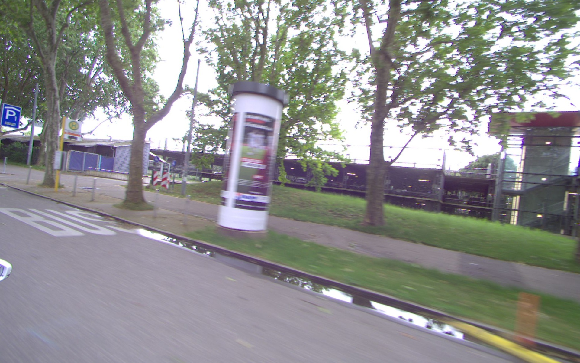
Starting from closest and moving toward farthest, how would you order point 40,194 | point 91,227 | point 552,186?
point 91,227
point 40,194
point 552,186

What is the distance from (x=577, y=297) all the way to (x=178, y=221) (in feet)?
35.0

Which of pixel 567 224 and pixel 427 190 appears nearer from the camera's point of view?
pixel 567 224

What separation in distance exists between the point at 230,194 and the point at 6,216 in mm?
5450

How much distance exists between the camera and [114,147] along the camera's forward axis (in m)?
35.7

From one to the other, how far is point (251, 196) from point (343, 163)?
2310cm

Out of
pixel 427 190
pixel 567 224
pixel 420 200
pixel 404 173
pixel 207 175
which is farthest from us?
pixel 207 175

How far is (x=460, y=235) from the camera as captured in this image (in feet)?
42.9

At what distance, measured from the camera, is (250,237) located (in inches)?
316

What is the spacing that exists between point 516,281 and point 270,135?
721cm

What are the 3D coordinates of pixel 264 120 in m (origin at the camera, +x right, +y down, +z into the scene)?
(-0.72, -1.80, 8.11)

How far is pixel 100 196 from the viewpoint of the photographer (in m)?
14.7

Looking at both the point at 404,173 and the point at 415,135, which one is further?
the point at 404,173

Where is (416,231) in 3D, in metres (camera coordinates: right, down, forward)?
(5.34, 1.73, 12.69)

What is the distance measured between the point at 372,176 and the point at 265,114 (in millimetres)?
7025

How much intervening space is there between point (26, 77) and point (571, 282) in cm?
6135

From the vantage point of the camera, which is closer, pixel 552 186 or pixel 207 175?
pixel 552 186

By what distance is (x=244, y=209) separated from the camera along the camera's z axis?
811 cm

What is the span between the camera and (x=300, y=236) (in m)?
9.48

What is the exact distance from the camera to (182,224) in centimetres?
952

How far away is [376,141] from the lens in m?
13.5

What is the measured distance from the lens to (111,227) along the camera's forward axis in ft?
26.6

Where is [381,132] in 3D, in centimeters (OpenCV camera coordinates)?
(409, -249, 1353)
